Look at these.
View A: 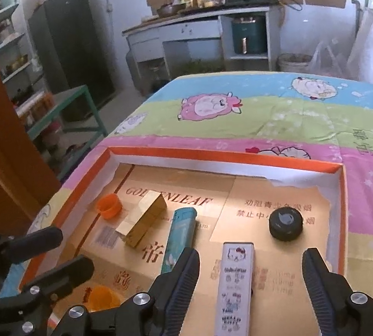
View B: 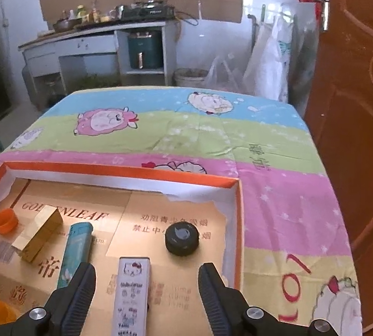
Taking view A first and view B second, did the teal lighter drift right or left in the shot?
Left
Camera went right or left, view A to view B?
Right
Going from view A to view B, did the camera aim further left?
No
